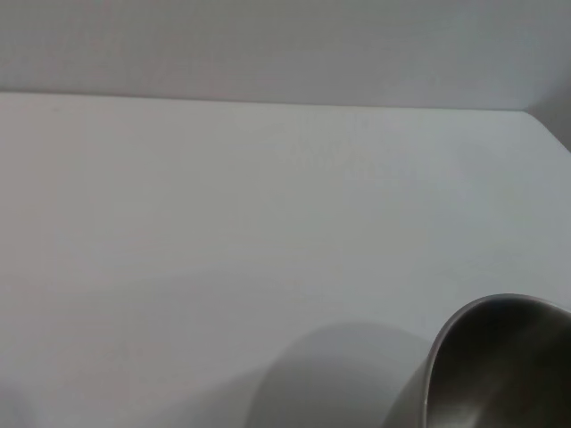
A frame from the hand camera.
<question>Please compute the straight-line distance between the surface at x=54, y=355 and the surface at x=228, y=184.
a: 1.7 centimeters
b: 3.7 centimeters
c: 16.5 centimeters
d: 7.8 centimeters</question>
<answer>c</answer>
<question>Please compute the straight-line distance between the surface at x=54, y=289 and the surface at x=508, y=243.
a: 21.9 centimeters
b: 33.6 centimeters</question>
<answer>b</answer>
<question>Please compute the straight-line distance between the surface at x=550, y=55 and the surface at x=364, y=262.
a: 16.4 centimeters
b: 34.2 centimeters</question>
<answer>b</answer>
<question>Please tell me whether the surface at x=54, y=289 or the surface at x=228, y=184 is farther from the camera.
a: the surface at x=228, y=184
b: the surface at x=54, y=289</question>
<answer>a</answer>
<question>Which is the closer of the two, the surface at x=550, y=55 or the surface at x=95, y=164?
a: the surface at x=550, y=55
b: the surface at x=95, y=164</question>
<answer>b</answer>
<question>Determine whether the surface at x=508, y=243 is positioned at a distance of less than 30 centimeters from the camera.
a: Yes
b: No</question>
<answer>b</answer>
<question>The surface at x=364, y=262 is how far from the camera?
a: 358.8 centimeters
b: 78.7 centimeters
c: 36.9 centimeters
d: 168.1 centimeters</question>
<answer>c</answer>
<question>Estimate the camera's range to the surface at x=54, y=355.
a: 55.5 centimeters
b: 26.2 centimeters</question>
<answer>b</answer>
